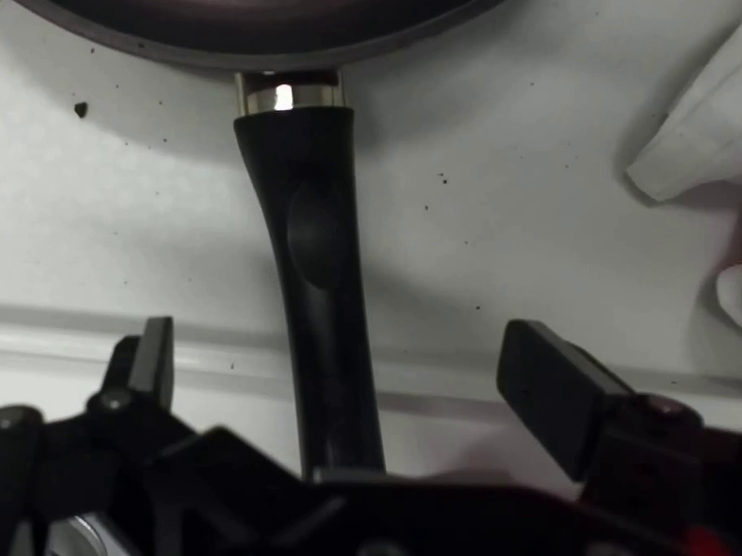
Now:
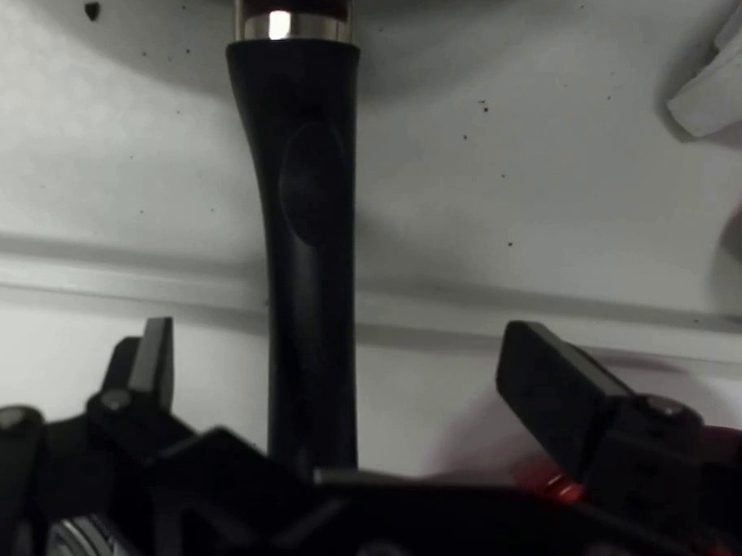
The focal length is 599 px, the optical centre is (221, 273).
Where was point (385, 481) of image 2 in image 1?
on the gripper
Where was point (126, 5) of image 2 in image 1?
[111, 103]
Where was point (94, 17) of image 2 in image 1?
[83, 115]
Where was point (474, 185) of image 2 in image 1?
[438, 252]
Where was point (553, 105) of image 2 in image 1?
[511, 175]
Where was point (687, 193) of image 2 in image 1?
[657, 256]
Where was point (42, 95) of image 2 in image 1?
[38, 182]
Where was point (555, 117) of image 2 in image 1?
[515, 187]
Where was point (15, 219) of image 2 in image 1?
[13, 291]
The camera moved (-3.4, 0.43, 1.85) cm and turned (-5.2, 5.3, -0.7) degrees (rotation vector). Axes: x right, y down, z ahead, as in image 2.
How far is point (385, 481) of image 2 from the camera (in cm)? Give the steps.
In image 1: it moves with the camera, so can't triangulate
Estimated depth ≈ 9.8 cm
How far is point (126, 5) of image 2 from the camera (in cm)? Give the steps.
In image 1: (111, 103)
Lens distortion: small
With the camera's turn undone = (111, 103) rotated by (5.2, -5.3, 0.7) degrees = (51, 36)
Shift in x = 51 - 126 = -75 px
Pixels from centre = 51 - 221 = -170 px
Depth = (focal length · move right - pixels from centre · move ahead) / shift = (599 · (-3.4) - (-170) · 1.85) / (-75) = (-2036.6 - (-314.5)) / (-75) = -1722.1 / (-75) = 23.0 cm
